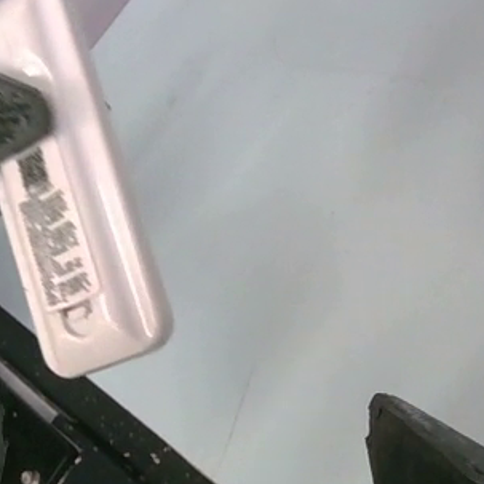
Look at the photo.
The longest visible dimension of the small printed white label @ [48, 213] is 5.3 cm.
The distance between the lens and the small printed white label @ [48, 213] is 22.3 cm.
